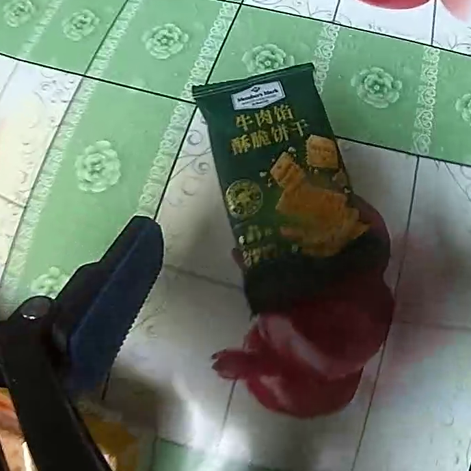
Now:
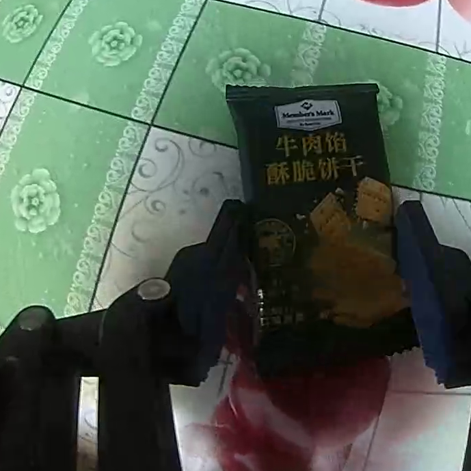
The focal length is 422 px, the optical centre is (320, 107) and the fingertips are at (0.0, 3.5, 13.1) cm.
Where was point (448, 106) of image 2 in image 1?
[441, 88]
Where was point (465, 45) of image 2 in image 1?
[456, 39]
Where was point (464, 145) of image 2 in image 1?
[454, 119]
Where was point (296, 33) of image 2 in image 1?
[315, 32]
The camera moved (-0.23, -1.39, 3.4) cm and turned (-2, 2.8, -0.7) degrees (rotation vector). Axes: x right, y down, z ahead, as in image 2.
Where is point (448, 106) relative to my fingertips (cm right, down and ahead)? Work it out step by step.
In image 1: (441, 88)
Lens distortion: small
Without the rotation = (441, 88) rotated by (2, -2.8, 0.7) degrees = (420, 75)
Disparity in y = 75 - 106 = -31 px
Pixels from centre = 75 - 107 = -32 px
Depth = (focal length * move down - pixels from centre * move ahead) / disparity = (422 * (-1.39) - (-32) * 3.4) / (-31) = (-586.58 - (-108.8)) / (-31) = -477.78 / (-31) = 15.4 cm
Right of the camera = (x - centre x) * depth / focal length = (448 - 320) * 15.4 / 422 = 4.7 cm
Down from the camera = (y - centre y) * depth / focal length = (106 - 107) * 15.4 / 422 = 0.0 cm
Offset = (right, down, depth) - fingertips = (4.7, 0.0, 15.4) - (0.0, 3.5, 13.1) = (4.7, -3.5, 2.3) cm
Between the fingers? no
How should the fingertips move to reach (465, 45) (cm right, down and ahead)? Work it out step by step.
In image 1: (456, 39)
Lens distortion: small
Without the rotation = (456, 39) rotated by (2, -2.8, 0.7) degrees = (435, 26)
Disparity in x = 435 - 465 = -30 px
Pixels from centre = 435 - 320 = 115 px
Depth = (focal length * move right - pixels from centre * move ahead) / disparity = (422 * (-0.23) - 115 * 3.4) / (-30) = (-97.06 - 391) / (-30) = -488.06 / (-30) = 16.3 cm
Right of the camera: about 5.9 cm
Down from the camera: about -2.5 cm
Offset = (right, down, depth) - fingertips = (5.9, -2.5, 16.3) - (0.0, 3.5, 13.1) = (5.9, -6.0, 3.2) cm
Between the fingers? no
